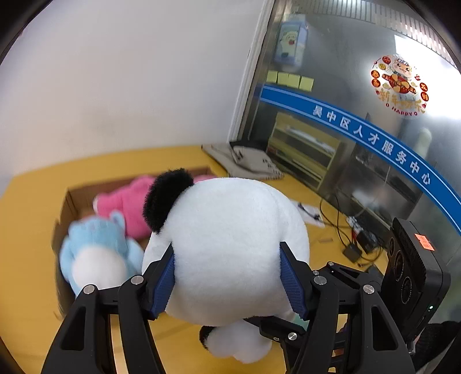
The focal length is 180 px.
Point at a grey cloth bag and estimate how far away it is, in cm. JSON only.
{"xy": [245, 162], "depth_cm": 77.8}
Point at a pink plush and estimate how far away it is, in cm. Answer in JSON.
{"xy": [127, 199], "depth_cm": 35.6}
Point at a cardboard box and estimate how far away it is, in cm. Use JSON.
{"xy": [77, 205], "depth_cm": 36.2}
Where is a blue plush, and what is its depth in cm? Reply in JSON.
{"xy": [96, 253], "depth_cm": 20.8}
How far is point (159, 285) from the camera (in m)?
0.070
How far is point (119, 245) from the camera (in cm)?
25.9
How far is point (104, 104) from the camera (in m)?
0.564
